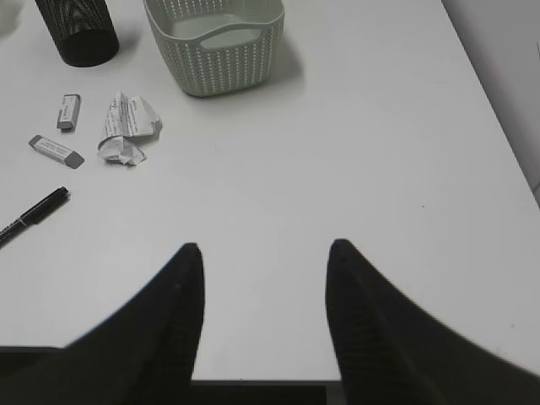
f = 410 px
From the basket seen at <216, 44>, which vertical direction in the image leads to the black pen seen at <56, 197>? Say up or down. down
If the robot picked up the black pen seen at <56, 197>, which horizontal direction would it need to carry it to reach the basket seen at <216, 44>? right
If the gripper moves 10 inches straight forward, do its fingertips undershoot the position level with the basket seen at <216, 44>? True or false? true
